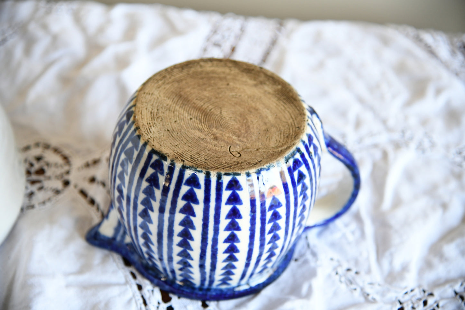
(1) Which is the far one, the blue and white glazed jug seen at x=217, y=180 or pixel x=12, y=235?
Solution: pixel x=12, y=235
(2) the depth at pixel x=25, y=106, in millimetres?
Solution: Pixel x=25, y=106 sits about 477 millimetres away.
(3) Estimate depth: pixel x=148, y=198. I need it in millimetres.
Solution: Its depth is about 333 millimetres.
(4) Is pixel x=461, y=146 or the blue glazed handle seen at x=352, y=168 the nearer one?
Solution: The blue glazed handle seen at x=352, y=168 is closer to the camera.
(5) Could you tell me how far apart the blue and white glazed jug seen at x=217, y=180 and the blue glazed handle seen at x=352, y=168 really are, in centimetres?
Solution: Just about 11.3 centimetres.
